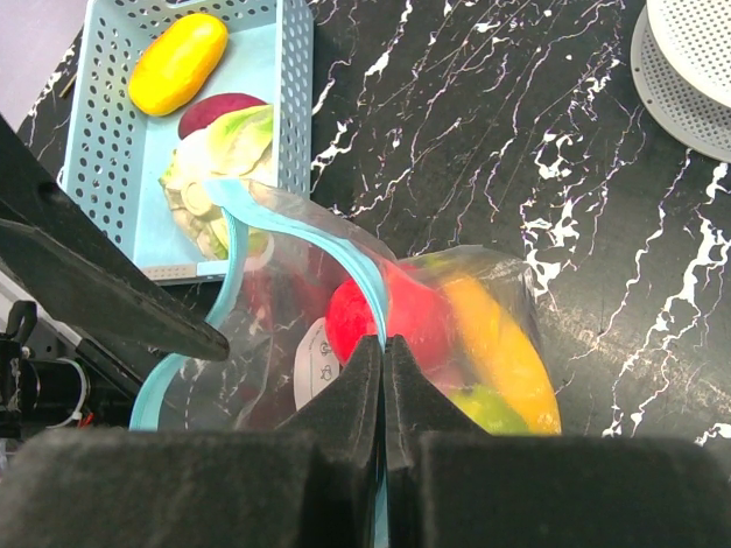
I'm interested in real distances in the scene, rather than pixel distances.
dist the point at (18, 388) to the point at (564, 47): 52.6 cm
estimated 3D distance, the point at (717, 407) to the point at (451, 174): 26.3 cm
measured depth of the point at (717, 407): 33.2 cm
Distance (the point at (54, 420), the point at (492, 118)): 47.0 cm
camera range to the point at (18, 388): 40.6 cm
